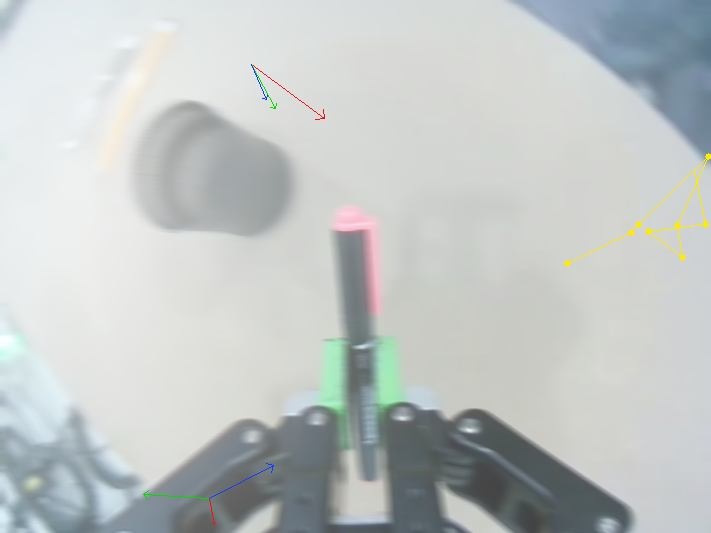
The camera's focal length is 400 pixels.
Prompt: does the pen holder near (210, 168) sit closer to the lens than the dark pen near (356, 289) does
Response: No.

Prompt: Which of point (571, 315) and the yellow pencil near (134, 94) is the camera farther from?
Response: yellow pencil near (134, 94)

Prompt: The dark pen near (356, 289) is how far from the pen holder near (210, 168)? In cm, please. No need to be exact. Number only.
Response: 22

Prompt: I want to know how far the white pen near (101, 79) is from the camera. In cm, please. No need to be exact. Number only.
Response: 35

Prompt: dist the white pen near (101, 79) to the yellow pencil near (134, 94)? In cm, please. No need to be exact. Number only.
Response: 7

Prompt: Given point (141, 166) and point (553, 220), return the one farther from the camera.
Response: point (553, 220)

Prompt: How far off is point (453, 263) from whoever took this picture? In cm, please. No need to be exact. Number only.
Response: 29

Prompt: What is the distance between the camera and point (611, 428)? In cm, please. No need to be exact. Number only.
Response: 27

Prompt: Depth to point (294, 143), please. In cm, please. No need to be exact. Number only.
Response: 31

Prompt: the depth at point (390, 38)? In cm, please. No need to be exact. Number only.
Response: 28

